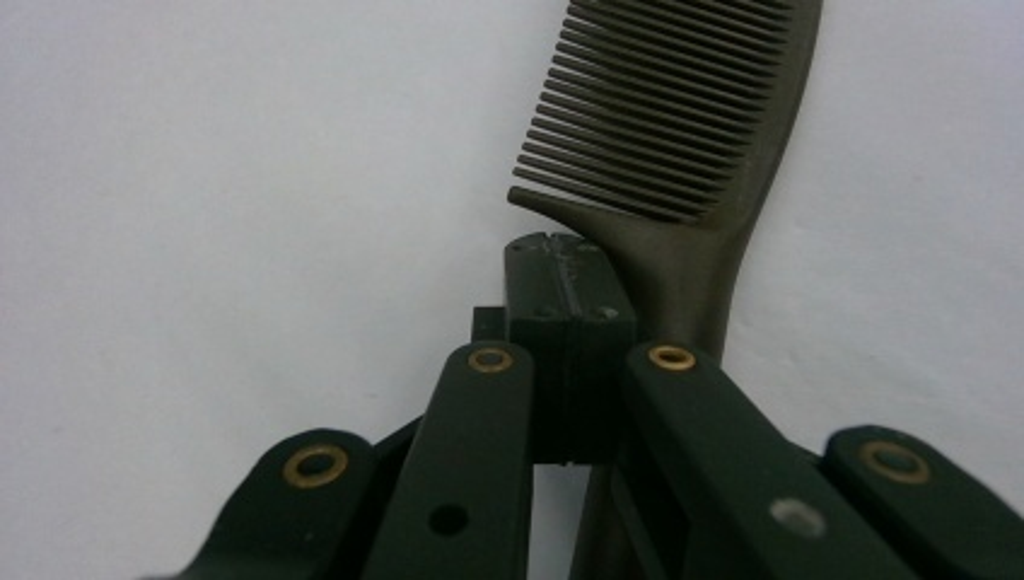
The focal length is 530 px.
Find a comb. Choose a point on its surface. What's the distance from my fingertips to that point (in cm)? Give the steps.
Where the fingertips would meet: at (552, 320), depth ~ 11.2 cm
Comb: at (662, 124), depth ~ 10.0 cm
Ahead = object depth - fingertip depth = 10.0 - 11.2 = -1.2 cm
Right of the fingertips ~ 2.0 cm
Down from the fingertips ~ -3.8 cm
Total distance = sqrt(ahead**2 + right**2 + down**2) = sqrt((-1.2)**2 + 2.0**2 + (-3.8)**2) = 4.5 cm
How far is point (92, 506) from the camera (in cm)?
12.1
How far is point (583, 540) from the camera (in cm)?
8.7
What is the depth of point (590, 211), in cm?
9.5
